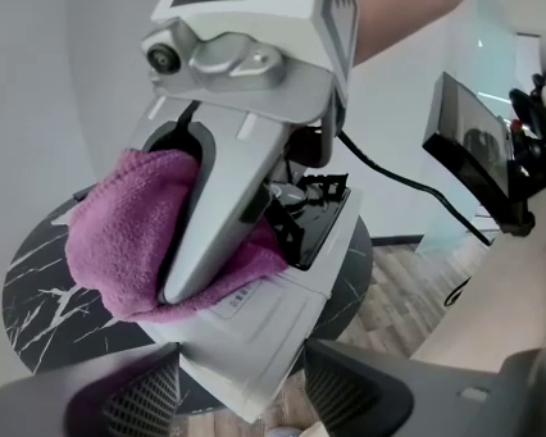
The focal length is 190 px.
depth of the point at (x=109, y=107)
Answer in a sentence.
The point at (x=109, y=107) sits 0.702 m from the camera.
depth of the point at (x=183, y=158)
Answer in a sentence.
The point at (x=183, y=158) sits 0.097 m from the camera.
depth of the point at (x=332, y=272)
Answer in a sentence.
The point at (x=332, y=272) sits 0.140 m from the camera.
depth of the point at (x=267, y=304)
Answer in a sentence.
The point at (x=267, y=304) sits 0.107 m from the camera.
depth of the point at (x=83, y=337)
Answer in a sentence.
The point at (x=83, y=337) sits 0.121 m from the camera.
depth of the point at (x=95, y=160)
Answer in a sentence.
The point at (x=95, y=160) sits 0.791 m from the camera.
